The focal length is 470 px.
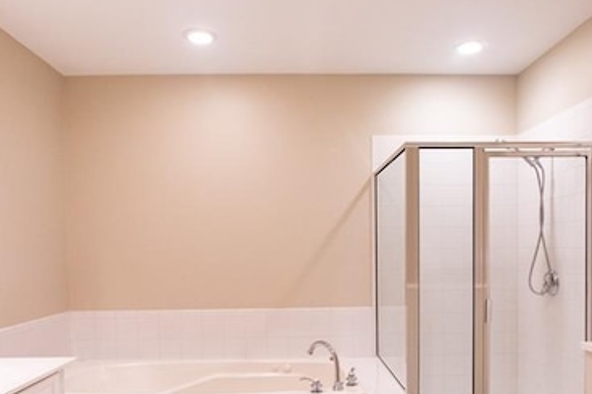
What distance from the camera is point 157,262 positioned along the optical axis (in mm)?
3380

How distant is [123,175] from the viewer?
3448 mm

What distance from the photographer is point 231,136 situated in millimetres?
3468

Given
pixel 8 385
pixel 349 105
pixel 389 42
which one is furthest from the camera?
pixel 349 105

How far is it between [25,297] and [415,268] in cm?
230

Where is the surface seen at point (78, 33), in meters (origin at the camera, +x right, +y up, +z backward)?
(-1.23, 0.91, -2.85)

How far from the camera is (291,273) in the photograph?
11.1 ft

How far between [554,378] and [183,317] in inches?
97.1

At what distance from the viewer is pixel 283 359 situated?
127 inches

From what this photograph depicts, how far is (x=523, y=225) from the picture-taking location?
3.04 m

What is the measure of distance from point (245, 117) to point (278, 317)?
145 centimetres

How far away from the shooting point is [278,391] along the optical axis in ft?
10.1

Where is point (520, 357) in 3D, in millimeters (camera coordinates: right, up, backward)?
(1442, -1035, -2887)

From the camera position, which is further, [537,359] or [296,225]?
[296,225]

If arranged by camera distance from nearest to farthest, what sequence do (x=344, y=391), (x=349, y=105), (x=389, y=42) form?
(x=344, y=391)
(x=389, y=42)
(x=349, y=105)

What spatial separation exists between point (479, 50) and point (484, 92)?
0.50m

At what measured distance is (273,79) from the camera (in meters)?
3.50

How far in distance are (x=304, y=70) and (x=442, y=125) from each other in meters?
1.07

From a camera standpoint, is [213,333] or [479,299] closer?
[479,299]

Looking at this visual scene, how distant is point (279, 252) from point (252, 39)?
4.60ft

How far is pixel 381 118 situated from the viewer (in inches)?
137

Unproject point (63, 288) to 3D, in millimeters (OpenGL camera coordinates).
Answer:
(-1623, -652, -3303)
